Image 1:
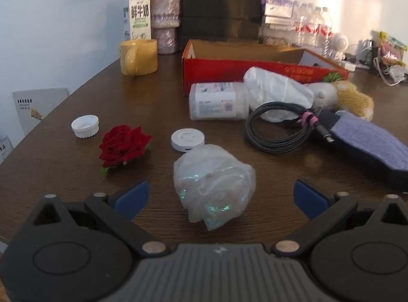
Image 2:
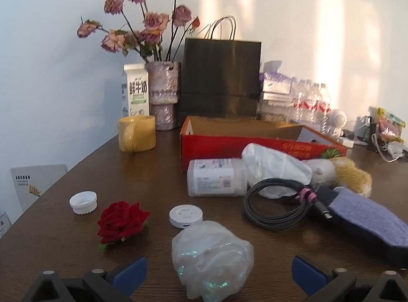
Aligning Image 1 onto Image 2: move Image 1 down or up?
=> down
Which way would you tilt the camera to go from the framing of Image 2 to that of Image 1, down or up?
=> down
